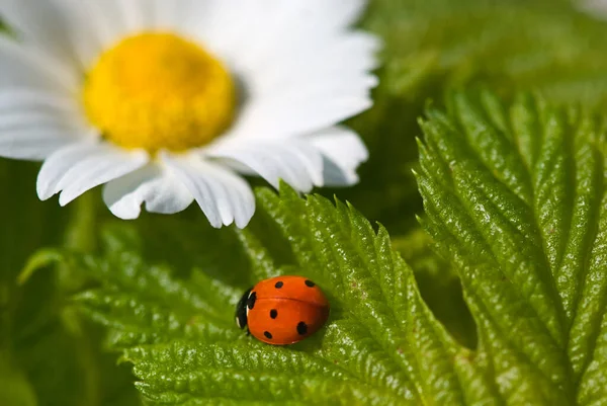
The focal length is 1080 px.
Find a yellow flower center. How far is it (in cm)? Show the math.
Location: (159, 93)
Edges: (84, 87), (234, 99)
Span in pixels = sqrt((234 - 84)**2 + (99 - 87)**2) = 150 px
Actual span ~ 1.3 cm
Depth = focal length * actual span / span in pixels = 1080 * 1.3 / 150 = 9.4 cm
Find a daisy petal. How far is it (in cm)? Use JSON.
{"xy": [276, 161], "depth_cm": 8.5}
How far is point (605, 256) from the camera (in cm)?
7.5
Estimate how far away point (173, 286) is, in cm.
8.5
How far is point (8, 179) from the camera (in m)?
0.10
